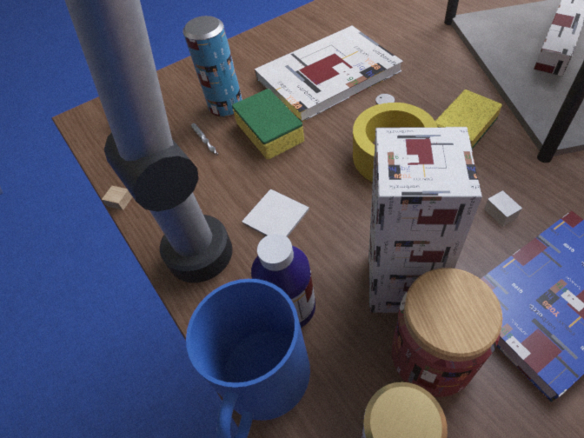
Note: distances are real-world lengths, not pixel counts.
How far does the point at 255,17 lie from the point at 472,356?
2572mm

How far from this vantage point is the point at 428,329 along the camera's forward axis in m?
0.328

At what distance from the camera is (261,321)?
43.6cm

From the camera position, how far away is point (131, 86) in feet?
1.049

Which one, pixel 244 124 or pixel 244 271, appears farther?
pixel 244 124

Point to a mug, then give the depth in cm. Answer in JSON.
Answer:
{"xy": [248, 349], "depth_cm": 44.8}

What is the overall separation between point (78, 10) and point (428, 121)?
1.344ft

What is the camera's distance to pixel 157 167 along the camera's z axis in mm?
366

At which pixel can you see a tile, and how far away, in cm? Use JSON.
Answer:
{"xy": [275, 215], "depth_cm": 54.4}

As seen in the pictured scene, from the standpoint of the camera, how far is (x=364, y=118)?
56.6cm

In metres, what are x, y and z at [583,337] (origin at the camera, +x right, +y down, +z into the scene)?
(0.278, 0.113, 0.395)

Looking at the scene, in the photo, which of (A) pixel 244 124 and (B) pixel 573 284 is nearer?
(B) pixel 573 284

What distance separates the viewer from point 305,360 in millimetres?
390

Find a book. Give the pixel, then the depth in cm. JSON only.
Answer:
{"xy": [569, 301], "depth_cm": 41.7}

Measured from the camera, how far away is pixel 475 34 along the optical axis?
0.711m

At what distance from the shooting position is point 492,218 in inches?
20.06

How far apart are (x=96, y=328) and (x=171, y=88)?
1.049 m

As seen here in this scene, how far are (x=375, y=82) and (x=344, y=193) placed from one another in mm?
228

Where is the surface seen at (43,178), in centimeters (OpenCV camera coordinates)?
(-104.6, -17.1, 193.1)

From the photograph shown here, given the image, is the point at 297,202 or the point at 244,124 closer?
the point at 297,202
